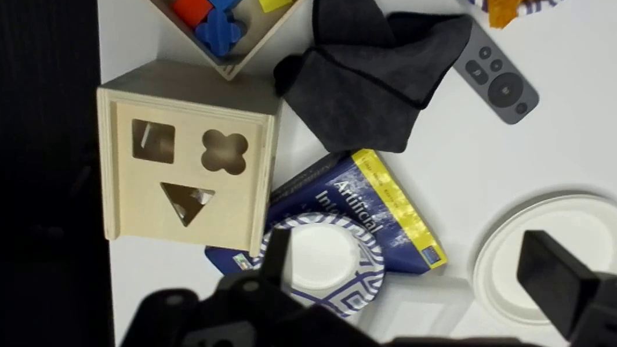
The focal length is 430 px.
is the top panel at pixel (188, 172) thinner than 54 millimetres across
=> No
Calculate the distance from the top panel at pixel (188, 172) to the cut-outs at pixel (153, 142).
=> 56 millimetres
